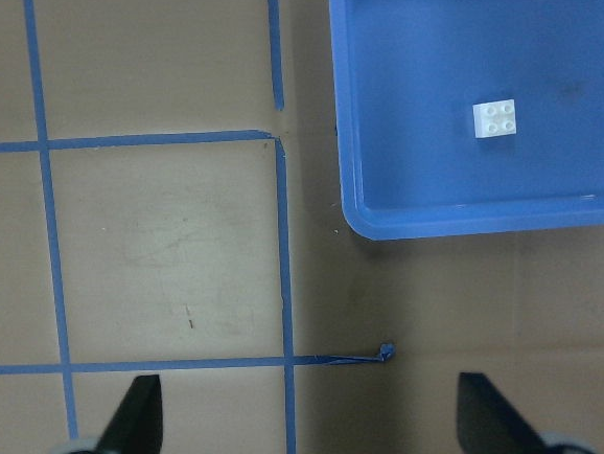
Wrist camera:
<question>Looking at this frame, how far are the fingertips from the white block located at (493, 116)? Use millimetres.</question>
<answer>386 mm.</answer>
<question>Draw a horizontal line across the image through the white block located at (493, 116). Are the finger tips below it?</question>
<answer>Yes.</answer>
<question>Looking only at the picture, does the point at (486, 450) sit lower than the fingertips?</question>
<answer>Yes.</answer>
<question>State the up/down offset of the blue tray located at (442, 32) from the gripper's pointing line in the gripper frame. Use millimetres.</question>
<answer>Up by 188 mm.</answer>
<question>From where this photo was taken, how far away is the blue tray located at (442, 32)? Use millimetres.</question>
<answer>471 mm.</answer>
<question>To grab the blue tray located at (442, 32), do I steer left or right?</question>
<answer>Right.</answer>
